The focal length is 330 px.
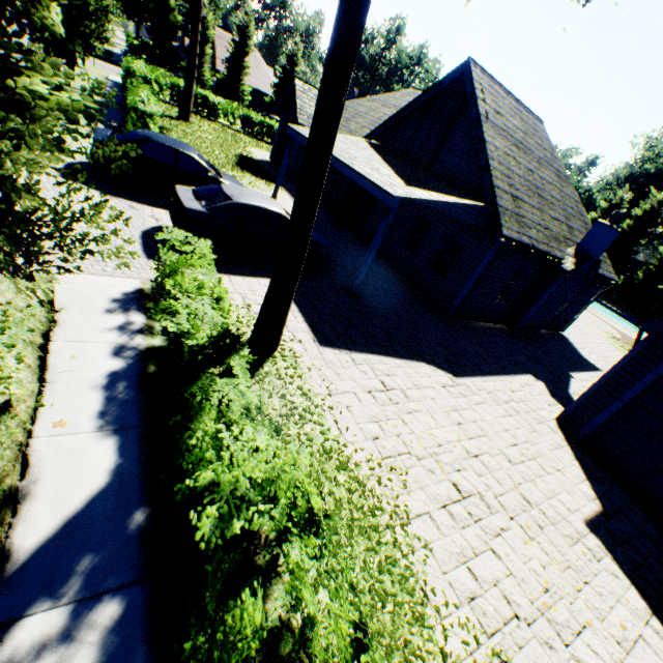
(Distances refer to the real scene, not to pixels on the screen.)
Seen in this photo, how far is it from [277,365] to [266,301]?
50.5 inches

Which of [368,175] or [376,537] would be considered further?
[368,175]

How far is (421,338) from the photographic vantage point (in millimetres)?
10312

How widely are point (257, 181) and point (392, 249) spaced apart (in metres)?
8.36

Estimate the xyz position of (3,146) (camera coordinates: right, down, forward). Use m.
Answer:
(-3.14, -1.77, 3.17)

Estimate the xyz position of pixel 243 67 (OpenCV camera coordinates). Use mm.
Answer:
(-11132, -33527, 42156)

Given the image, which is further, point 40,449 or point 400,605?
point 400,605

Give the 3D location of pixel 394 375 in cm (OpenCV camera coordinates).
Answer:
(151, 106, 798)

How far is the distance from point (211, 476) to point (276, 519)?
66cm

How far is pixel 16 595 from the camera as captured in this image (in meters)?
2.77

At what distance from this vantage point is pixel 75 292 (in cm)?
581

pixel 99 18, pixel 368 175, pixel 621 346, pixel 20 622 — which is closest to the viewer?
pixel 20 622

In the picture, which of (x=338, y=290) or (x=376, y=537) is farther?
(x=338, y=290)

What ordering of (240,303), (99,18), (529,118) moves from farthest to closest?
(99,18) → (529,118) → (240,303)

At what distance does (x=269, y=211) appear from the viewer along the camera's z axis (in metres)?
9.29

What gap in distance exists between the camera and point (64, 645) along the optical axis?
105 inches

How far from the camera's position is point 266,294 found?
6.21 m

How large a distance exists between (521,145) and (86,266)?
15159mm

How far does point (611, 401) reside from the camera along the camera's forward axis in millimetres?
8477

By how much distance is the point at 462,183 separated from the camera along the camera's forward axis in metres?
12.4

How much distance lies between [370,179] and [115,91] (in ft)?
24.5

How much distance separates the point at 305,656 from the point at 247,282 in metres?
7.36

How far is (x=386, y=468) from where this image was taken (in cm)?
558
